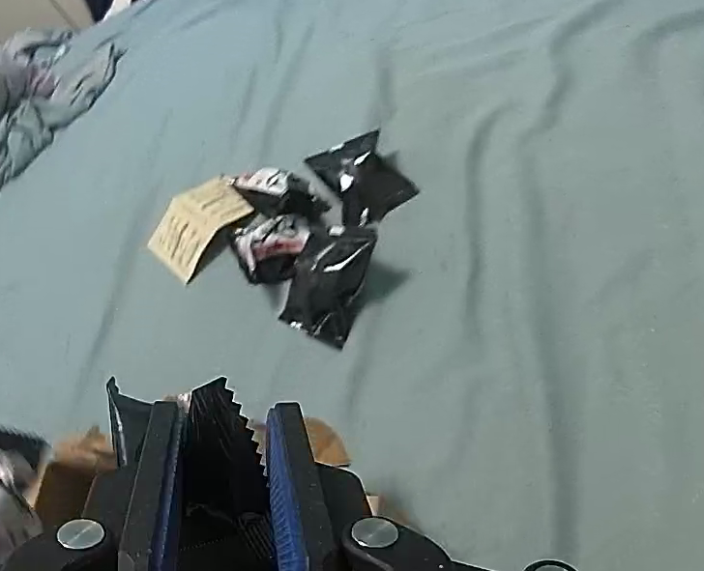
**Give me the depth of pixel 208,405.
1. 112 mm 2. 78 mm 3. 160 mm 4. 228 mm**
1

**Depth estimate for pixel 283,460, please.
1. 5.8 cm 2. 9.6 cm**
2

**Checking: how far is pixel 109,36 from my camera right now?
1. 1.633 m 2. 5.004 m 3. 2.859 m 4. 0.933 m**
4

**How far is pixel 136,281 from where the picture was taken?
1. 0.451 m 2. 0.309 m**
1

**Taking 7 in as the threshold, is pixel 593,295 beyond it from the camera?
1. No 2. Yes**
2

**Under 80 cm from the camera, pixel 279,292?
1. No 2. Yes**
2

